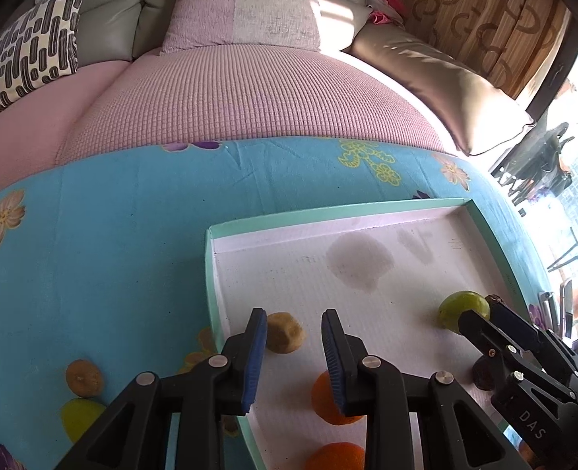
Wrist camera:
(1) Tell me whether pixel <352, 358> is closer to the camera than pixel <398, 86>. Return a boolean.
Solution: true
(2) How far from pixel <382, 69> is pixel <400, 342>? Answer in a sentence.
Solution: Between pixel <400, 342> and pixel <382, 69>, the distance is 72.7 cm.
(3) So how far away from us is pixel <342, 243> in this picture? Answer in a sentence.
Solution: The distance from the camera to pixel <342, 243> comes out to 19.0 cm.
